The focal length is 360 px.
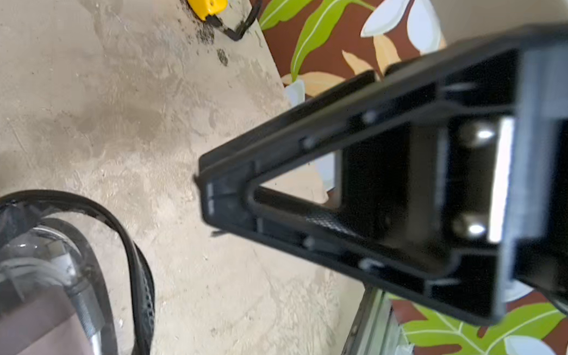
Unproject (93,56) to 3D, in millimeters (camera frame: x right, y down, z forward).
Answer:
(-130, -79, 234)

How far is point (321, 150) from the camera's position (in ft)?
0.342

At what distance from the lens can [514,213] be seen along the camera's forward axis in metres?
0.101

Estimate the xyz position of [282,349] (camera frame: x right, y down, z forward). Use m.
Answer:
(-0.003, 0.143, 0.322)

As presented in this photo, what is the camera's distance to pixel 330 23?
56.3 cm

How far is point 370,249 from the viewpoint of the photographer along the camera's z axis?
109mm

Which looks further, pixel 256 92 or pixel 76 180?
pixel 256 92

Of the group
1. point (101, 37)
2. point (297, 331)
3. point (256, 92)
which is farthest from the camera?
point (256, 92)

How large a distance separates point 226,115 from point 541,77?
0.962 feet

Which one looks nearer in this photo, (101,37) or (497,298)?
(497,298)

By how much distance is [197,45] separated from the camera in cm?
35.9

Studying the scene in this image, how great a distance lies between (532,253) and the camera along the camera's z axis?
0.376 feet

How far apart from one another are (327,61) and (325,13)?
0.058 meters

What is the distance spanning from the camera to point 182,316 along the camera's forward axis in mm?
230

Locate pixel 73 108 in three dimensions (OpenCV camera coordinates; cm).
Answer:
(-12.9, -4.1, 20.5)

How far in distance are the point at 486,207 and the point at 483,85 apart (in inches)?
1.05

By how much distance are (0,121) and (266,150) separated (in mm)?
151

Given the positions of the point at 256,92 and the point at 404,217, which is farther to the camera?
the point at 256,92

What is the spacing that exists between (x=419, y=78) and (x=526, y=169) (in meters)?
0.031

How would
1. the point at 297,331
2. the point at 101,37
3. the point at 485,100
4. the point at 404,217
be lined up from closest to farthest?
1. the point at 485,100
2. the point at 404,217
3. the point at 101,37
4. the point at 297,331

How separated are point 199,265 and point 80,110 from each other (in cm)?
13.0

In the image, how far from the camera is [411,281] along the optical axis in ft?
0.360

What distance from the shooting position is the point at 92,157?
0.205 m
